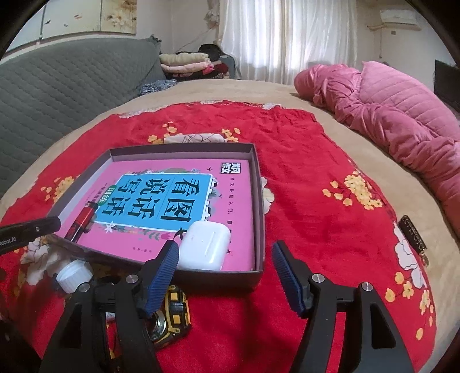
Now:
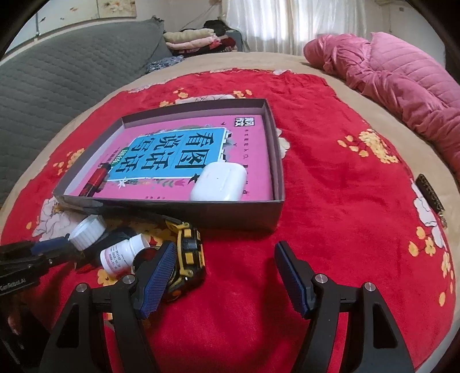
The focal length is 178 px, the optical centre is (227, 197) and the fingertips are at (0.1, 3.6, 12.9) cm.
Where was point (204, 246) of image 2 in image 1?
[190, 303]
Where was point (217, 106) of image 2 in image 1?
[205, 149]
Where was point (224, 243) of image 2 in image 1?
[209, 299]
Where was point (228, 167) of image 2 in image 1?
[213, 229]
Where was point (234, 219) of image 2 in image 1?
[217, 282]
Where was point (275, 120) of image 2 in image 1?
[261, 169]
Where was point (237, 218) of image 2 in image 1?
[220, 281]
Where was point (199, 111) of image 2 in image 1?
[187, 152]
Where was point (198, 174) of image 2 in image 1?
[183, 228]
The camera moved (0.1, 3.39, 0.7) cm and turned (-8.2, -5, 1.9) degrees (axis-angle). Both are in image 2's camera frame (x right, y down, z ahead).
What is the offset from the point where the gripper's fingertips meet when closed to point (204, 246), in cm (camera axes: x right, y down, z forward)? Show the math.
In image 1: (190, 303)
Lens distortion: too large to triangulate
Depth by eye ~ 14.5 cm
Right of the camera ~ -1.9 cm
Down from the camera ~ 4.2 cm
Offset = (right, down, depth) - fingertips = (-1.9, 4.2, 14.5) - (0.1, 3.6, 12.9) = (-2.0, 0.6, 1.6) cm
Is that point where the fingertips would close? maybe
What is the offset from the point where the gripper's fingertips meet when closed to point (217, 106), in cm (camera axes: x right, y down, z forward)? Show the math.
In image 1: (205, 149)
Lens distortion: too large to triangulate
Depth by eye ~ 28.3 cm
Right of the camera ~ -1.6 cm
Down from the camera ~ -15.9 cm
Offset = (right, down, depth) - fingertips = (-1.6, -15.9, 28.3) - (0.1, 3.6, 12.9) = (-1.7, -19.5, 15.4) cm
Is that point where the fingertips would close? no
